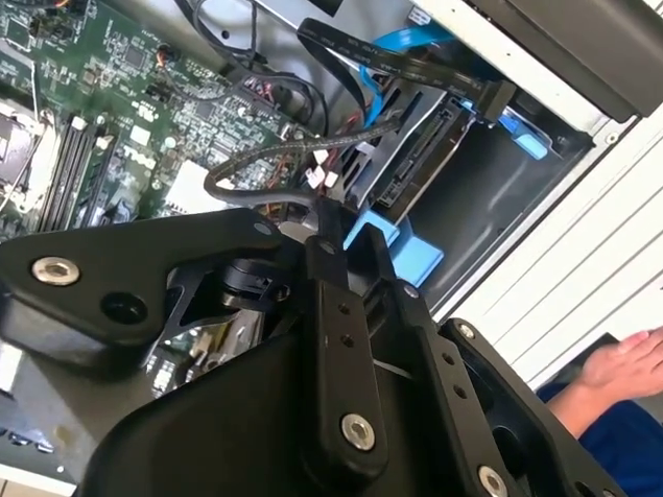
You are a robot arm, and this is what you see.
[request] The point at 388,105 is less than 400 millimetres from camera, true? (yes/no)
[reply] Yes
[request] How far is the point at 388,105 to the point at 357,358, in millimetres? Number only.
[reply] 183
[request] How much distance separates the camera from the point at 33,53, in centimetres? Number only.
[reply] 30.0
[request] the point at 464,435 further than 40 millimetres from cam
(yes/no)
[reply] Yes
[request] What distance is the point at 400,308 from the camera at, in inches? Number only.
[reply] 4.5
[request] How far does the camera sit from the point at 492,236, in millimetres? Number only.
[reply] 220
